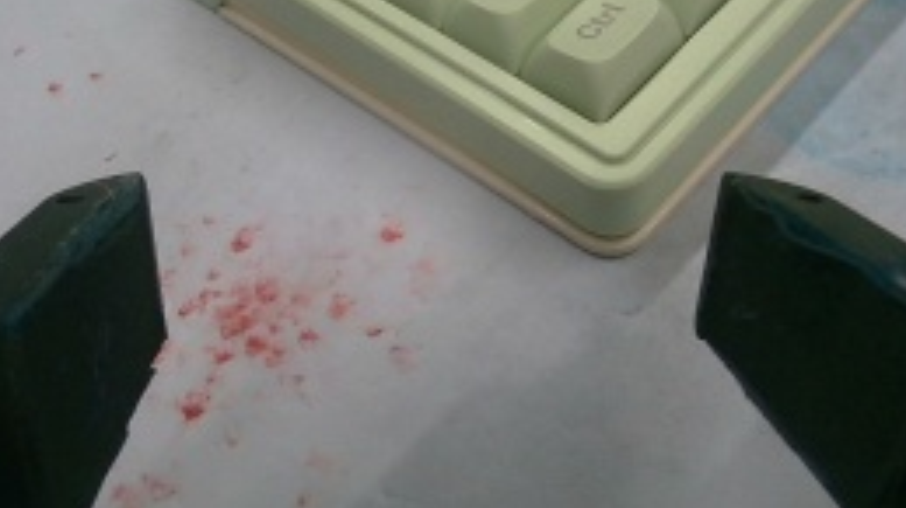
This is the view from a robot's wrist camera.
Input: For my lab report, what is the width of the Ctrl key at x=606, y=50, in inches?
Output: 0.9 in
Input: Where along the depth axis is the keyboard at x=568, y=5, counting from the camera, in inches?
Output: 5.2 in
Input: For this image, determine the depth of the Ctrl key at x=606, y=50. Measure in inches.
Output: 4.8 in
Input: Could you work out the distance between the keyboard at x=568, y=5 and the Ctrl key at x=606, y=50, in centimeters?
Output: 1.7 cm
